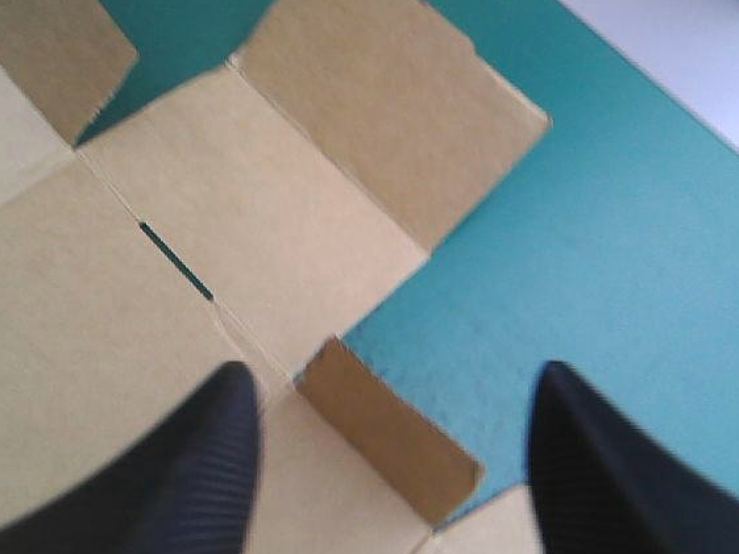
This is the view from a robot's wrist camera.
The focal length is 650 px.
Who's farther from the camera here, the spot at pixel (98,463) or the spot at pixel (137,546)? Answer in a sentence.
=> That would be the spot at pixel (98,463).
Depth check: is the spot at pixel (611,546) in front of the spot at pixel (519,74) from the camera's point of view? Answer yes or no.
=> yes
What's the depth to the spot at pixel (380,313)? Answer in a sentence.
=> It's about 14.0 inches away.
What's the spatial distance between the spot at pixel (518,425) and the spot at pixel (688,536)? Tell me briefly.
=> Looks like 11.1 inches.
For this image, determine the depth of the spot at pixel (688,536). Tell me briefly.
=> Maybe 2.7 inches.
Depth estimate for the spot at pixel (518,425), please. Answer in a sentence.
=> Its depth is about 13.5 inches.
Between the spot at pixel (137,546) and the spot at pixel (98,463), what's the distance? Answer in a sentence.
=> It comes to 10.7 inches.
